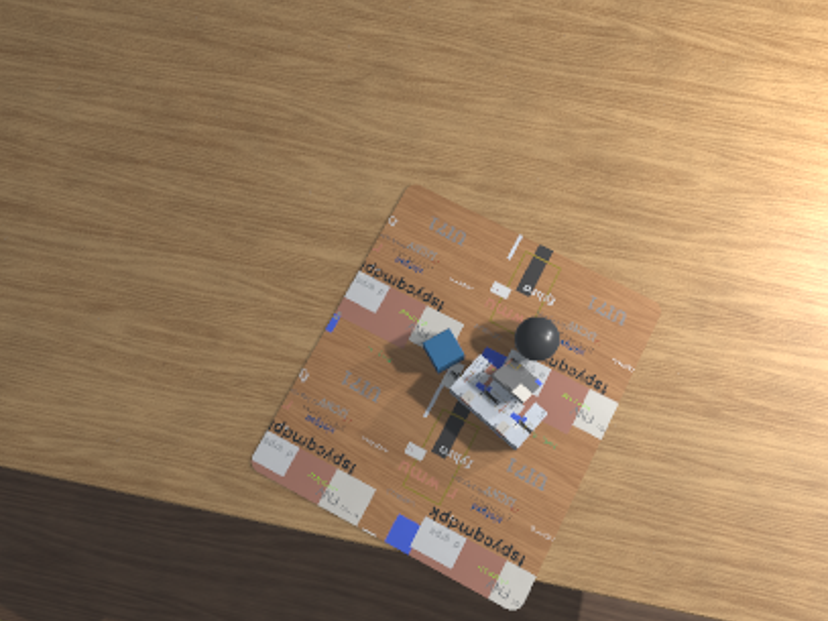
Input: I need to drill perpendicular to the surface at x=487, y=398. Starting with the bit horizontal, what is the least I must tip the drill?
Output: About 90 deg
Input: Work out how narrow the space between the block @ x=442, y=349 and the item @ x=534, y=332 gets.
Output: About 0.06 m
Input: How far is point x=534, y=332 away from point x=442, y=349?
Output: About 0.11 m
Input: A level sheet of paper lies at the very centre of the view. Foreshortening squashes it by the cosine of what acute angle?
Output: About 14 deg
